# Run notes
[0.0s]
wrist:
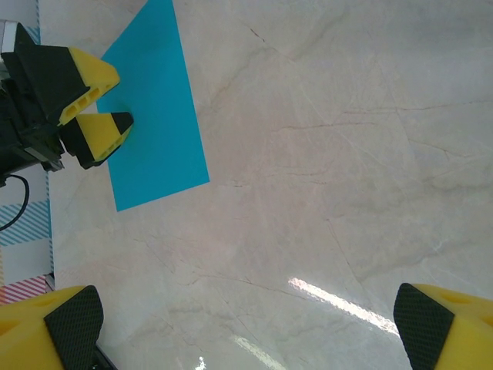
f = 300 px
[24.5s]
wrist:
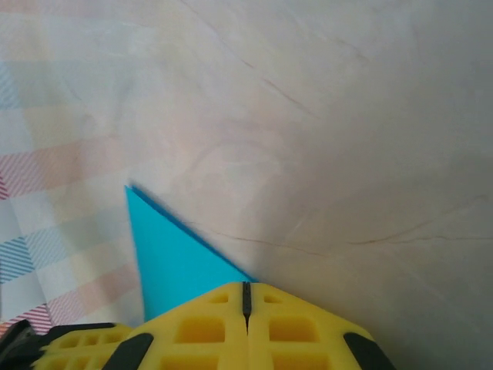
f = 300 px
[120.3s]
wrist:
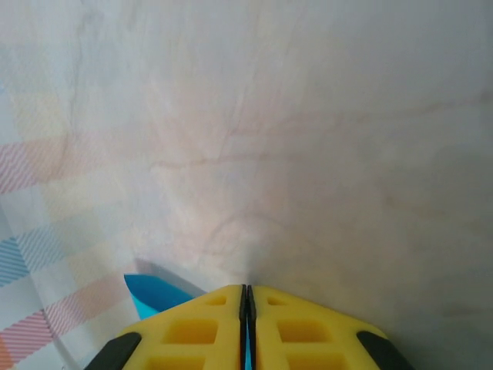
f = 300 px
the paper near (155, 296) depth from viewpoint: 129 mm
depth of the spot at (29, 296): 615 mm
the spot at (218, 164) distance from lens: 85 mm
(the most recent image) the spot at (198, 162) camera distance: 91 mm
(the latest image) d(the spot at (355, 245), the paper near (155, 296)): 96 mm
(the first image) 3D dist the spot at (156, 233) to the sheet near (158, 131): 113 mm
